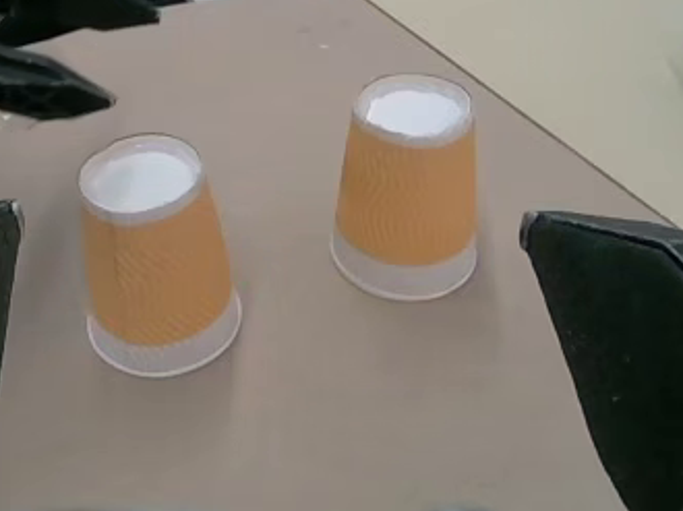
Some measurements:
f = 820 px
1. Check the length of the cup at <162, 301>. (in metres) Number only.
0.103
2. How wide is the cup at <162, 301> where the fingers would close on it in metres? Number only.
0.058
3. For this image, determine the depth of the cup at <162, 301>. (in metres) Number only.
0.335
